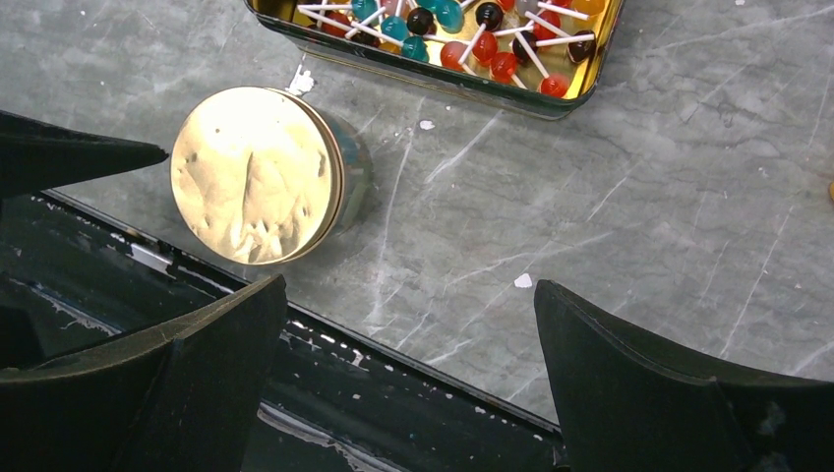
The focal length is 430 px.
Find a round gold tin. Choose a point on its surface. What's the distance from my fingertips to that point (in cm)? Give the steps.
Where the fingertips would meet: at (408, 287), depth ~ 14.9 cm
Round gold tin: at (258, 175), depth ~ 19.6 cm
Forward = object depth - fingertip depth = 19.6 - 14.9 = 4.7 cm
Right of the fingertips ~ -7.1 cm
Down from the fingertips ~ -4.6 cm
Straight-line distance = sqrt(forward**2 + right**2 + down**2) = sqrt(4.7**2 + (-7.1)**2 + (-4.6)**2) = 9.7 cm
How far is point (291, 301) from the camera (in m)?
0.273
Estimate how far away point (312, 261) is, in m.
0.267
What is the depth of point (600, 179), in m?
0.237
